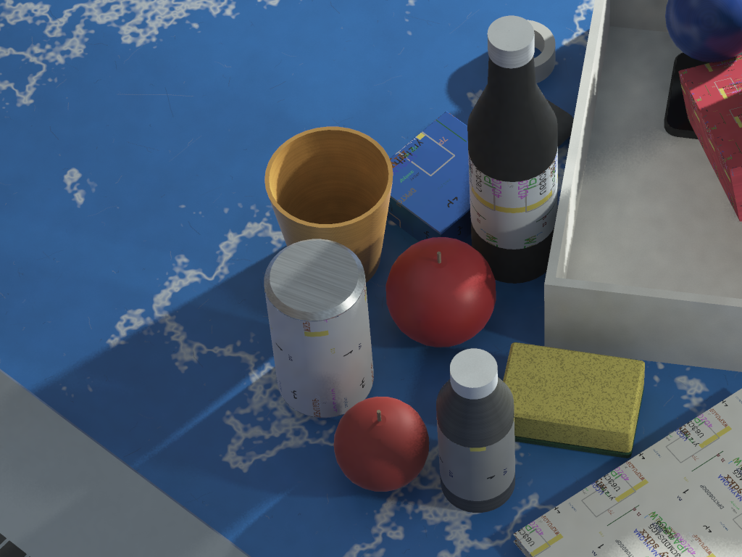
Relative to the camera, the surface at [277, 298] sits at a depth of 185 centimeters.
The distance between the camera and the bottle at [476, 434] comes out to 182 centimeters.
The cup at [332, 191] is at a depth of 201 centimeters.
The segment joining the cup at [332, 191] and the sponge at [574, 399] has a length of 24 centimeters.
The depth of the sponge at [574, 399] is 190 centimeters.
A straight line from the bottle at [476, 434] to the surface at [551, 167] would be 21 centimeters long.
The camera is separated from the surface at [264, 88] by 212 centimeters.
